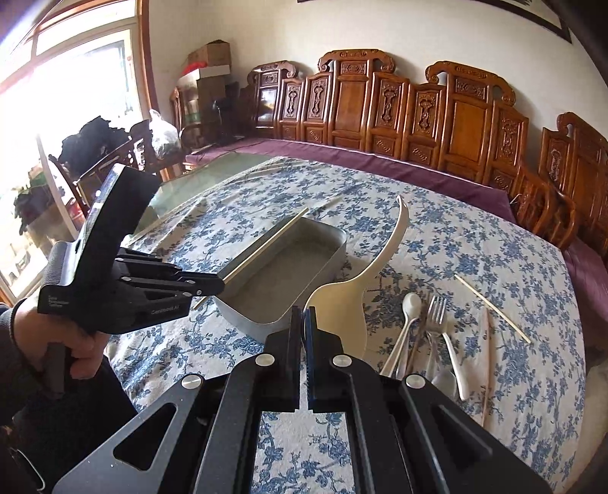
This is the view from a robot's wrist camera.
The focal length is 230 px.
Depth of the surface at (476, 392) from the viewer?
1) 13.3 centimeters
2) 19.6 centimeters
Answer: 2
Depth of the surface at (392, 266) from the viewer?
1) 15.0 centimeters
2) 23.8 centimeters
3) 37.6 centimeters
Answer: 3
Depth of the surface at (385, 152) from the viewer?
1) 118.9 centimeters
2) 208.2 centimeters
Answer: 1
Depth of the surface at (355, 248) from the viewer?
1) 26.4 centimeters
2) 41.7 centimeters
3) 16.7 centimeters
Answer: 2
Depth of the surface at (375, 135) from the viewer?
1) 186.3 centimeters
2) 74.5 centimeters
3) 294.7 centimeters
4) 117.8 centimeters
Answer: 4
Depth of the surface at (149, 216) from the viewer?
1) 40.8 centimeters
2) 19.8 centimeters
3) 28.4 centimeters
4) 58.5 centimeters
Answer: 4
